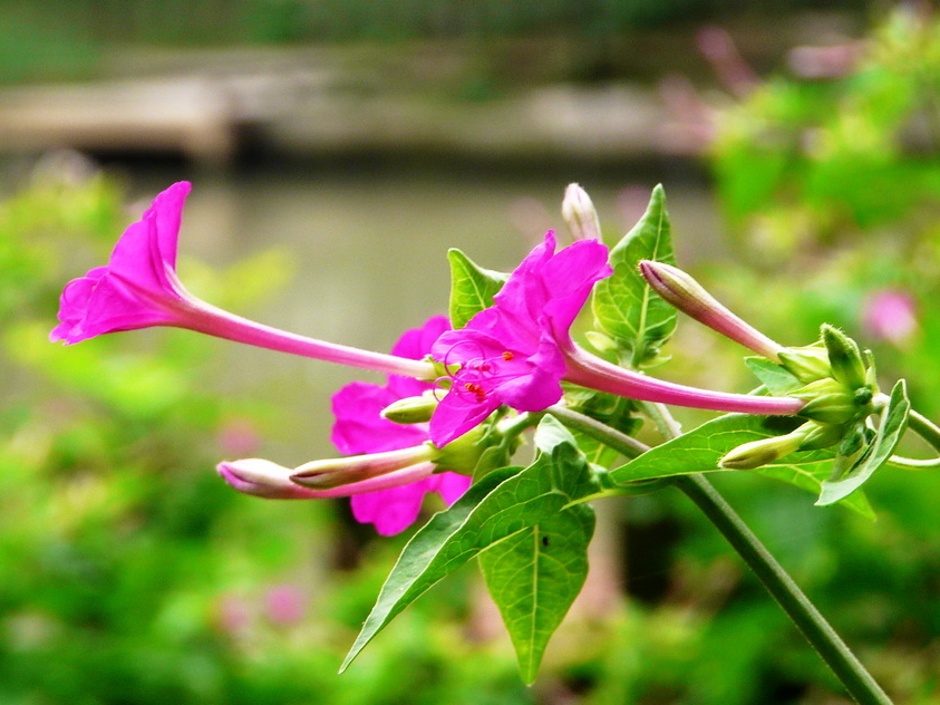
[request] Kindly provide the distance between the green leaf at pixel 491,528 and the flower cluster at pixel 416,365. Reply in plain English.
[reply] Around 3.2 centimeters, point to point.
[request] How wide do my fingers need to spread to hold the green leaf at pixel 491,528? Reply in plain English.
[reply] I'd say 1.9 centimeters.
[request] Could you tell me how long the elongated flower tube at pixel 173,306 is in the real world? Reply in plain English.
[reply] Probably 4.7 centimeters.
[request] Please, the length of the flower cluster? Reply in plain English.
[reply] Somewhere around 9.6 centimeters.
